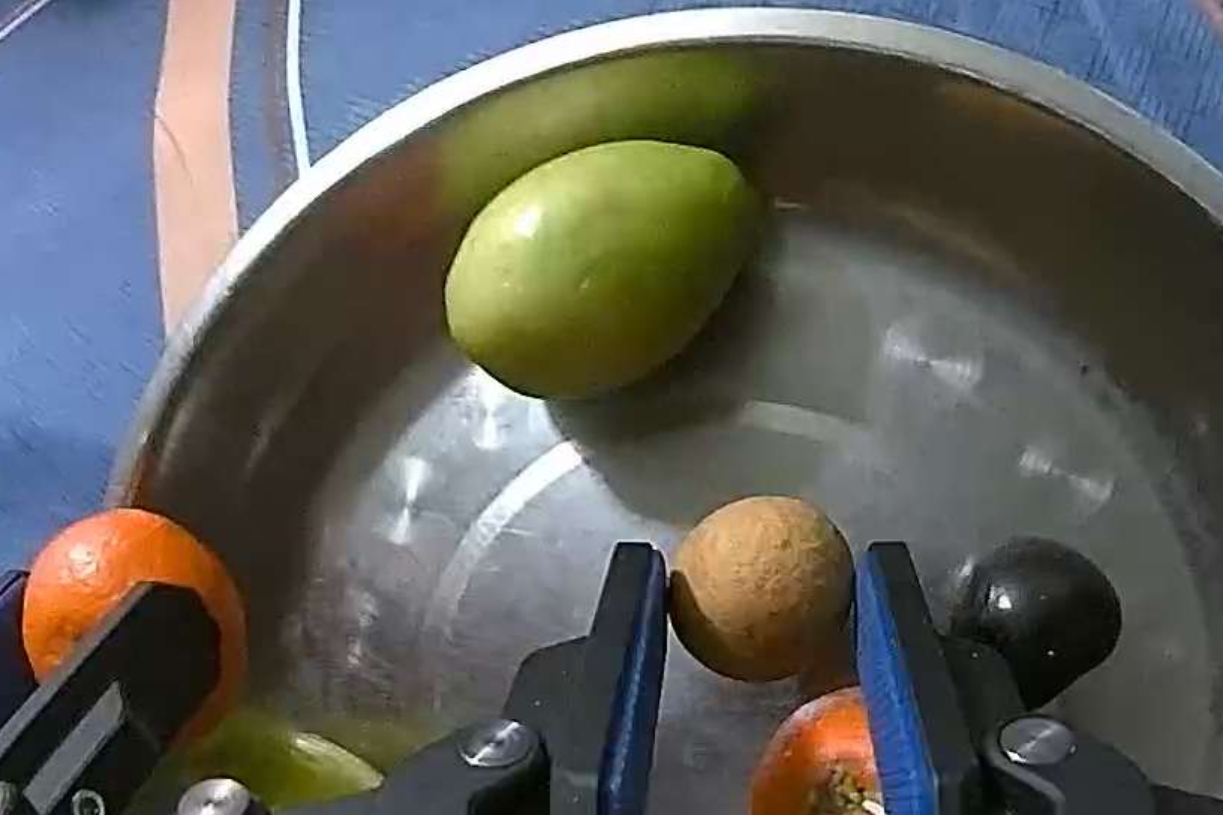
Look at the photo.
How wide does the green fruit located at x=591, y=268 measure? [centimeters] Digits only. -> 5.0
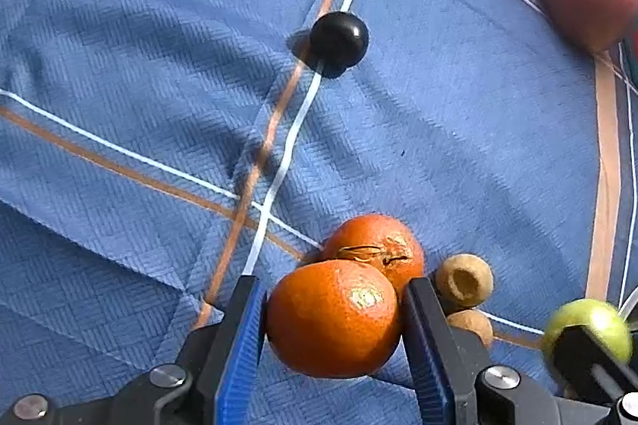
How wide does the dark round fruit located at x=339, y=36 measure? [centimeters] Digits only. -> 2.7
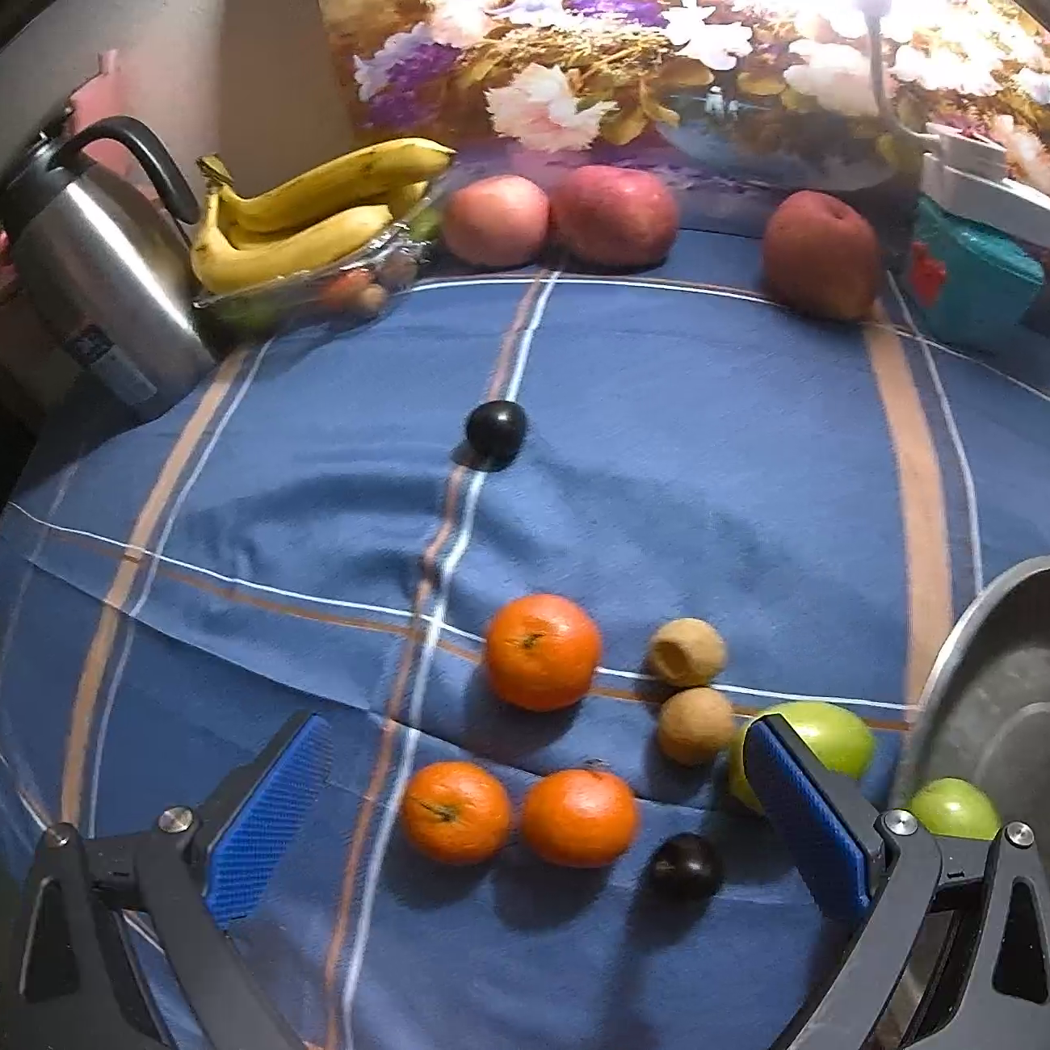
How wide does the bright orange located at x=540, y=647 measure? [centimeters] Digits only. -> 3.8
